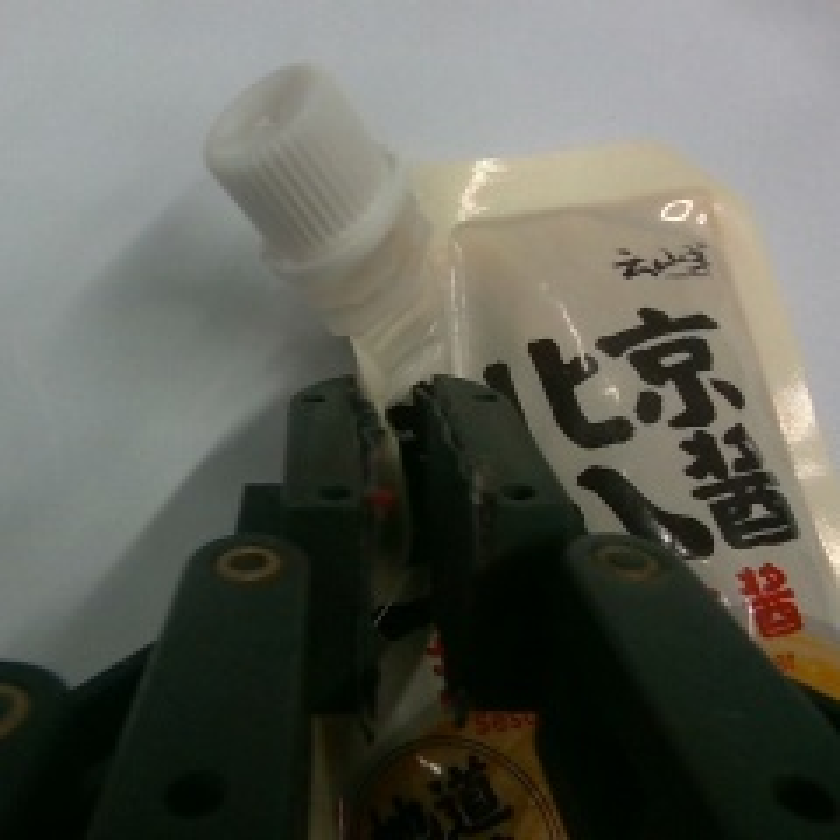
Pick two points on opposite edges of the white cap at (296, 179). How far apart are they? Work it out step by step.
Real size ~ 1.7 cm
Edge pixels: (250, 214), (365, 128)
Size in pixels = sqrt((365 - 250)**2 + (214 - 128)**2) = 144 px
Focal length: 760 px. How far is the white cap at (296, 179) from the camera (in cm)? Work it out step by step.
Depth = focal length * real size / size in pixels = 760 * 1.7 / 144 = 9.0 cm
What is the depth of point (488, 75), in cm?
13.9
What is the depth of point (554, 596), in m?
0.069
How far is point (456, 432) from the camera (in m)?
0.082
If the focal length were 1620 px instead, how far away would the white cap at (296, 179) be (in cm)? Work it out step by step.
Depth = focal length * real size / size in pixels = 1620 * 1.7 / 144 = 19.1 cm
